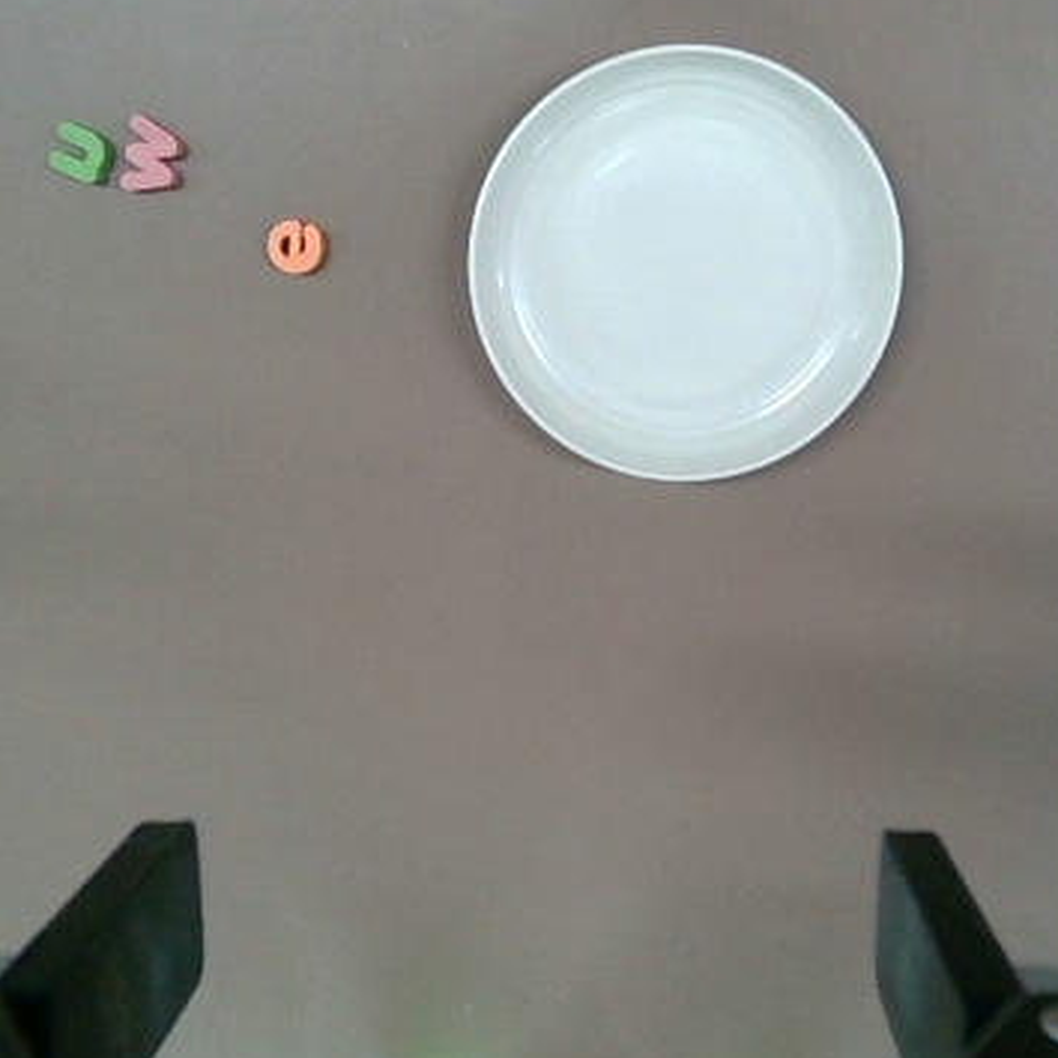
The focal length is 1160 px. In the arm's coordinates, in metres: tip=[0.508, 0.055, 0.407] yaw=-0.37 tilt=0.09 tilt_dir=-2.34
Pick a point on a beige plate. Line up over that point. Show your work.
Beige plate: pixel (685, 258)
Going straight down, the gripper lands at: (624, 392)
Offset right in the picture ≈ 0.030 m
Offset up in the picture ≈ 0.063 m
Picture right, in the arm's axes = (cos(yaw), sin(yaw)) = (cos(-0.37), sin(-0.37)) = (0.932, -0.362)
Picture up, in the arm's axes = (-sin(yaw), cos(yaw)) = (0.362, 0.932)
Move = offset right × picture right + offset up × picture up = 0.030 × (0.932, -0.362) + 0.063 × (0.362, 0.932) = (0.051, 0.048) m
New position = tip + move = (0.508, 0.055) + (0.051, 0.048) = (0.559, 0.103) m
Distance to move = √(0.051² + 0.048²) = 0.070 m
Lined up to begin with (within 0.02 m)? 0.070 ≥ 0.02, so no
